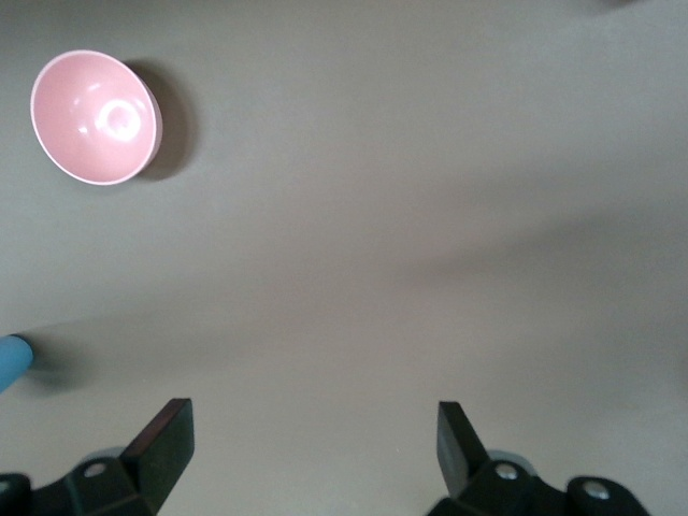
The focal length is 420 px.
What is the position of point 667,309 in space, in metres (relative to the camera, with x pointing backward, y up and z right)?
(-0.520, -0.062, 0.405)

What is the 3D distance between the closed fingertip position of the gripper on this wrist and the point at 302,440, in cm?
48.3

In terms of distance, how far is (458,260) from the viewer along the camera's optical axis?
516 mm

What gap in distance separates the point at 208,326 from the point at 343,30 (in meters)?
0.400

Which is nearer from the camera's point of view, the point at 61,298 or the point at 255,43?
the point at 255,43

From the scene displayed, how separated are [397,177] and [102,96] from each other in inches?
13.70

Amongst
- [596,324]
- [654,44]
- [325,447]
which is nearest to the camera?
[654,44]

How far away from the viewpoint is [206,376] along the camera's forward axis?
1.896ft

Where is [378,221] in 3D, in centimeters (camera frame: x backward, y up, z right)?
(-50.7, 4.6, 3.9)

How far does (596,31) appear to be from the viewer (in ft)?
1.448

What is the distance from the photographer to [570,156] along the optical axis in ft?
1.563

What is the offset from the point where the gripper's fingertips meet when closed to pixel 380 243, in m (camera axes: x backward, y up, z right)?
(-0.351, 0.080, 0.052)

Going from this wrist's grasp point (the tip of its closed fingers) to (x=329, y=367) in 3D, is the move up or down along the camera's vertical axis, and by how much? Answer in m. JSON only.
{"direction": "down", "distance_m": 0.086}

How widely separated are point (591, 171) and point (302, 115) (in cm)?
34.2

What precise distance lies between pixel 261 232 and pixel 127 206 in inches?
6.76

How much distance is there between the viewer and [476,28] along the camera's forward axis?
1.462 feet

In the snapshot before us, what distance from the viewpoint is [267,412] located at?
0.589m

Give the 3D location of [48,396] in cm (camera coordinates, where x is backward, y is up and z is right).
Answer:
(-59.9, -19.9, -43.3)

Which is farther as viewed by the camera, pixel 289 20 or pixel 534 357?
pixel 534 357

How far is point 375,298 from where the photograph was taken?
21.03 inches

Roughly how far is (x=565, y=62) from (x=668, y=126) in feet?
0.455

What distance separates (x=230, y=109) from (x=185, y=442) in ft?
1.375

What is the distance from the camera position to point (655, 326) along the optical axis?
0.527 metres

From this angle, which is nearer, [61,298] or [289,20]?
[289,20]

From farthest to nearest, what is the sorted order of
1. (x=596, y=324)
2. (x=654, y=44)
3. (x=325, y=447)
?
(x=325, y=447) → (x=596, y=324) → (x=654, y=44)

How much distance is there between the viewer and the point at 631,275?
51.1cm

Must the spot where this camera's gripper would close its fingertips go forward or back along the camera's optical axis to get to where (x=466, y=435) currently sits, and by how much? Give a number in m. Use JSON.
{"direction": "back", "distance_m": 0.041}
